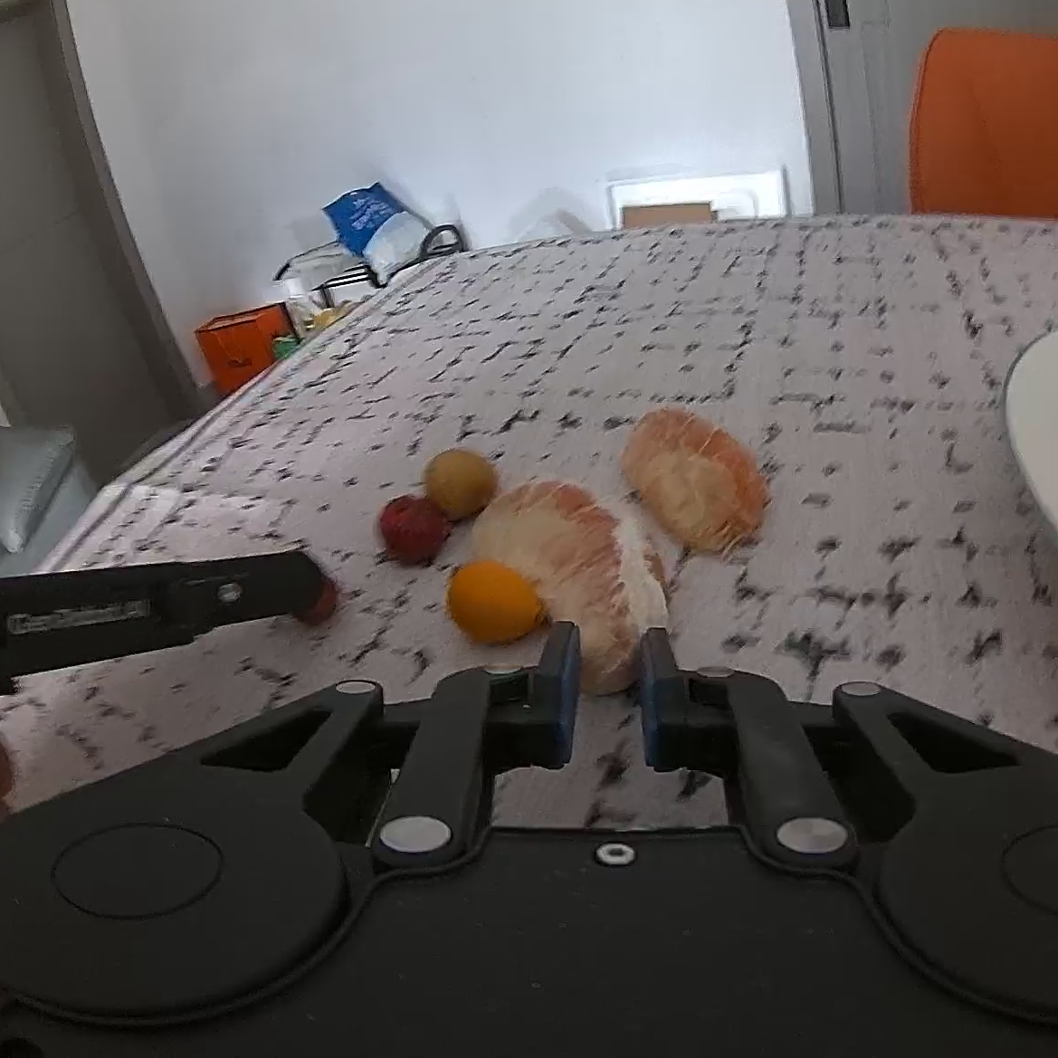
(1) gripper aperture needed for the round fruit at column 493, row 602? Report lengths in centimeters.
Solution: 2.7 cm
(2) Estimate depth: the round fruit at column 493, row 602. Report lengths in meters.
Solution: 0.182 m
